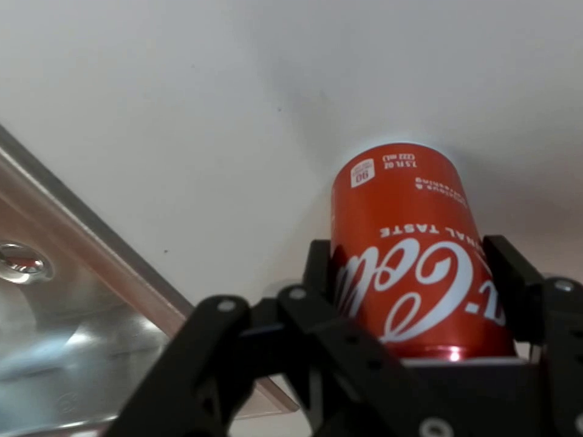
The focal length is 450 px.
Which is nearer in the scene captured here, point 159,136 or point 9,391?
point 159,136

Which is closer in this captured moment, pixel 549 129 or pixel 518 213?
pixel 549 129

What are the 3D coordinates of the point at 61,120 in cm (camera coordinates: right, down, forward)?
(-9.3, -4.0, 18.7)

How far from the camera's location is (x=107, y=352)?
0.473 m

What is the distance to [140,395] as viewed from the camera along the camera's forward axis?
89 mm

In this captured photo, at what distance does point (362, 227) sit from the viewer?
149 mm

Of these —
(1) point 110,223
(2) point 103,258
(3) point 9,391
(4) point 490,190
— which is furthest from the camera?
(3) point 9,391

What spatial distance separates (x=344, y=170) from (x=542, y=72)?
0.268ft

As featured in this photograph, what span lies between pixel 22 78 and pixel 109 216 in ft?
0.244

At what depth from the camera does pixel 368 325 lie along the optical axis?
0.401 ft

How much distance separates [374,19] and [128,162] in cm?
12.0

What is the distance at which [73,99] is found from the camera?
180 mm

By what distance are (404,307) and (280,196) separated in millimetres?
102

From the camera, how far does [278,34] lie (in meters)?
0.155

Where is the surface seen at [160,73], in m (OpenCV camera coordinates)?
(-0.048, -0.054, 0.169)

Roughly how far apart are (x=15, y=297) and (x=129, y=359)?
5.15 inches

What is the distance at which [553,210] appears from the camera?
0.204 m

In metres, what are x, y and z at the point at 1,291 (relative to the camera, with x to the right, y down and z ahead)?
(-0.286, 0.073, 0.465)

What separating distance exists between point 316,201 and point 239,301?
3.91 inches

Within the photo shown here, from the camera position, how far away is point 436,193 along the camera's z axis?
0.502ft

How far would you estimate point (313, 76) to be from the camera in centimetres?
16.4

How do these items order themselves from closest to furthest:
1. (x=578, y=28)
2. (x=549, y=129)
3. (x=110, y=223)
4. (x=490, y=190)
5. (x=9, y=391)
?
(x=578, y=28)
(x=549, y=129)
(x=490, y=190)
(x=110, y=223)
(x=9, y=391)

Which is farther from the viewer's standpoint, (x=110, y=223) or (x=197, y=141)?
(x=110, y=223)
